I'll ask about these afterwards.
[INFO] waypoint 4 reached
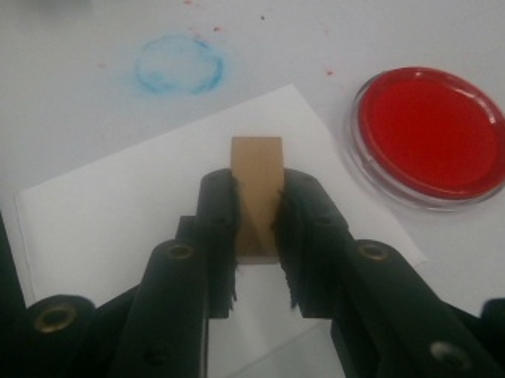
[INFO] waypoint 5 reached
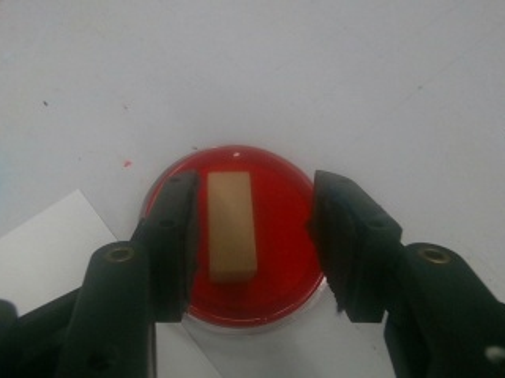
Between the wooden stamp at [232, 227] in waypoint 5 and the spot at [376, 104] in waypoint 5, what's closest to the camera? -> the wooden stamp at [232, 227] in waypoint 5
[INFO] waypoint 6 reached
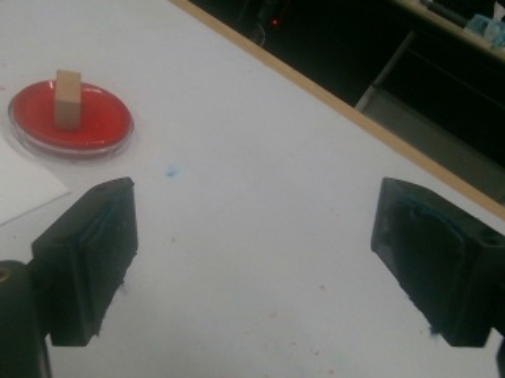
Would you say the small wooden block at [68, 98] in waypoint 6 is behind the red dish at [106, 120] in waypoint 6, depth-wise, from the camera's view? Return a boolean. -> false
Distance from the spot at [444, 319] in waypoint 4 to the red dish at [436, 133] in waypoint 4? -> about 13.7 centimeters
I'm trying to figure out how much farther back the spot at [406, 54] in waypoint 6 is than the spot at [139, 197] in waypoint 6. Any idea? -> about 126.2 centimeters
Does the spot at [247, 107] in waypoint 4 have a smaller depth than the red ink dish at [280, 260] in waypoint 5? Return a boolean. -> false
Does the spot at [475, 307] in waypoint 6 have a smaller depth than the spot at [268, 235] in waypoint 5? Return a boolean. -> true
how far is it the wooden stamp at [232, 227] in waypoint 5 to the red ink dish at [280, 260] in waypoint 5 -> about 2.8 centimeters
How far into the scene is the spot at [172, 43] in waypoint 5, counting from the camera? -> about 19.6 centimeters
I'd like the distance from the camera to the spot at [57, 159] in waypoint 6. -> about 21.1 centimeters
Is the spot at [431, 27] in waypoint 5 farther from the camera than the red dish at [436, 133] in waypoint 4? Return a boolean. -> true
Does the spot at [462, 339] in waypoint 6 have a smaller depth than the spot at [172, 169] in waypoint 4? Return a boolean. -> true
